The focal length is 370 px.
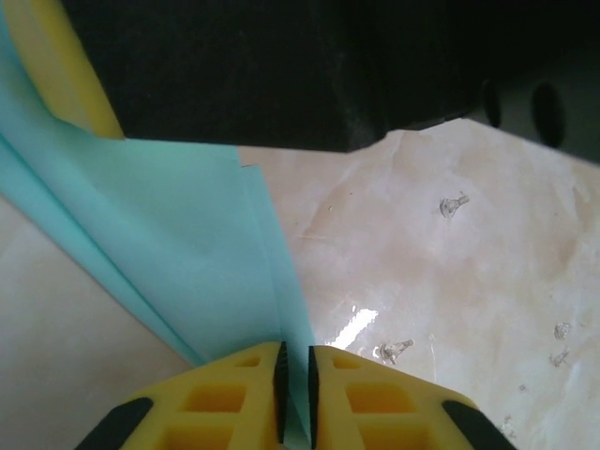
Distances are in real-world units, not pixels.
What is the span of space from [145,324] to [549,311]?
146 mm

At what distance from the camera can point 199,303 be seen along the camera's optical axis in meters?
0.09

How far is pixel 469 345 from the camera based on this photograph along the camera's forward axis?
0.12 meters

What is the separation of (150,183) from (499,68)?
75mm

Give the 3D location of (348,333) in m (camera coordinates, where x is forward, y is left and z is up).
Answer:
(0.106, -0.016, -0.030)

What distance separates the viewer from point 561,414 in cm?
13.8

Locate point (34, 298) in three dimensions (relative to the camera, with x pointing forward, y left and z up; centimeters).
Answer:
(7.7, 5.5, -1.5)

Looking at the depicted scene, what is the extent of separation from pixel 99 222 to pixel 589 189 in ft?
0.63

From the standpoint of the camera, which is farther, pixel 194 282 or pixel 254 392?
pixel 194 282

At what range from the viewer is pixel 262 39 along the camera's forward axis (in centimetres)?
4.2

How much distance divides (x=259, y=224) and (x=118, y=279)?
1.43 inches

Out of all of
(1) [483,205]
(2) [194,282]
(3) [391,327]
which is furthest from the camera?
(1) [483,205]

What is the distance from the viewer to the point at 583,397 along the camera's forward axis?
0.472 feet

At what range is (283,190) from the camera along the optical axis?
0.337ft

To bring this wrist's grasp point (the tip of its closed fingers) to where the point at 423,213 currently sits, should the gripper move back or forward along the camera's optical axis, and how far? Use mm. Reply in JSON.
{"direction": "forward", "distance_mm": 28}

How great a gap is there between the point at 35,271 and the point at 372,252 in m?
0.09

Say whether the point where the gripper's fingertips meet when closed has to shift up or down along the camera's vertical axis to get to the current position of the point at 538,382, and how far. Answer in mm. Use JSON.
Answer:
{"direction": "down", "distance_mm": 23}

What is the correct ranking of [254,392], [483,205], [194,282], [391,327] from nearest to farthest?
1. [254,392]
2. [194,282]
3. [391,327]
4. [483,205]

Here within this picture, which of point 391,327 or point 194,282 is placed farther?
point 391,327

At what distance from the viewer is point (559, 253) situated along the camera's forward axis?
148mm

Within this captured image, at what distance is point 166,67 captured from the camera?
0.152 feet

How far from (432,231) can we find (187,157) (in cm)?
8.1

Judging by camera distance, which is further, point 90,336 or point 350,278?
point 350,278

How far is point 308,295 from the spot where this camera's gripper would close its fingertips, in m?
0.02

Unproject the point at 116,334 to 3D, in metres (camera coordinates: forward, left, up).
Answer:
(0.082, 0.040, -0.024)

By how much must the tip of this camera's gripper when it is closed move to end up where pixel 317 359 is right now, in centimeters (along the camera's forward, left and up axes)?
(-1.3, -0.4, 0.5)

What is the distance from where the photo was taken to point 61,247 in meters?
0.08
